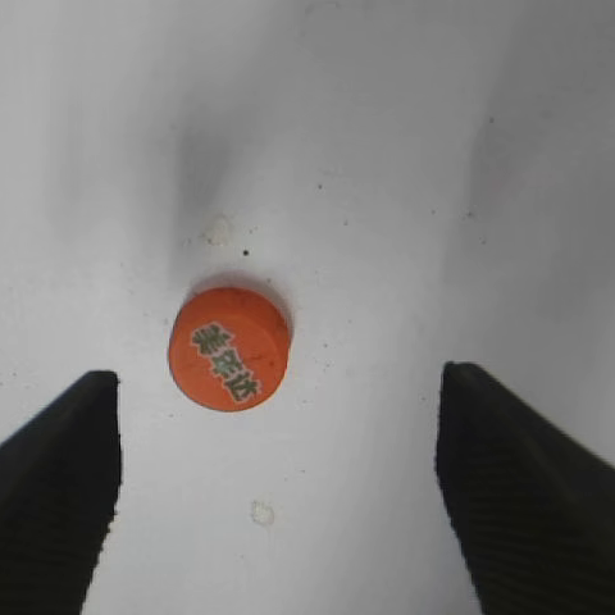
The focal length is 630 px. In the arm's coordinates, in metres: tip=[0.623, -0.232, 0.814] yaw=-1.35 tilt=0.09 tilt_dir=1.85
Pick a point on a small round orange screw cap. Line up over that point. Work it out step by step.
Small round orange screw cap: at (228, 349)
Spot straight below the gripper: (288, 355)
Gap right in the picture ~ -0.014 m
Gap up in the picture ~ 0.002 m
Picture right, in the arm's axes = (cos(yaw), sin(yaw)) = (cos(-1.35), sin(-1.35)) = (0.219, -0.976)
Picture up, in the arm's axes = (-sin(yaw), cos(yaw)) = (0.976, 0.219)
Move = gap right * picture right + gap up * picture up = -0.014 * (0.219, -0.976) + 0.002 * (0.976, 0.219) = (-0.001, 0.014) m
Target = tip + move = (0.623, -0.232) + (-0.001, 0.014) = (0.622, -0.218) m
Distance to move = sqrt((-0.001)**2 + 0.014**2) = 0.014 m
Lined up already (within 0.02 m)? 0.014 < 0.02, so yes
